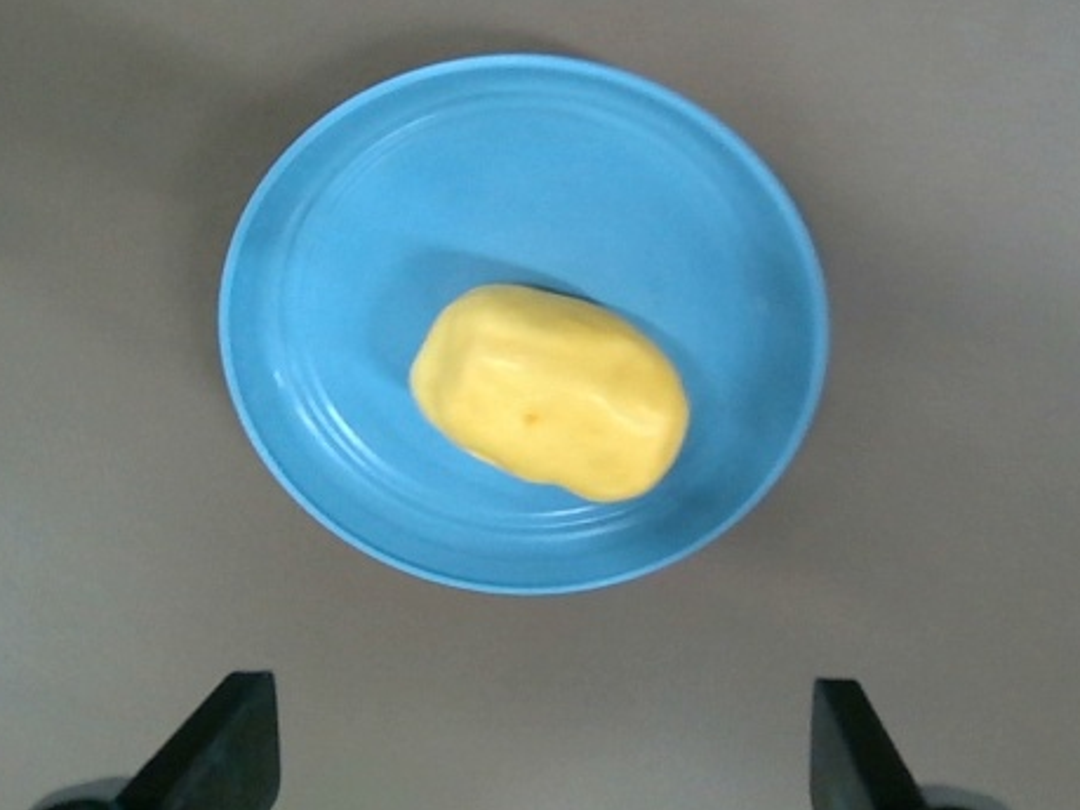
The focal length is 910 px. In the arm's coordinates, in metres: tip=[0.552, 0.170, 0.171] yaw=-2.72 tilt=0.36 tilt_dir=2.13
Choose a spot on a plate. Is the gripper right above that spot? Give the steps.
Plate: at (547, 173)
Spot straight below the gripper: (551, 387)
Gap right in the picture ≈ 0.000 m
Gap up in the picture ≈ 0.052 m
Picture right, in the arm's axes = (cos(yaw), sin(yaw)) = (cos(-2.72), sin(-2.72)) = (-0.912, -0.409)
Picture up, in the arm's axes = (-sin(yaw), cos(yaw)) = (0.409, -0.912)
Move = gap right × picture right + gap up × picture up = 0.000 × (-0.912, -0.409) + 0.052 × (0.409, -0.912) = (0.021, -0.047) m
Target = tip + move = (0.552, 0.170) + (0.021, -0.047) = (0.573, 0.123) m
Length of the move = √(0.021² + (-0.047)²) = 0.051 m
Lined up (within 0.02 m)? 0.051 ≥ 0.02, so no
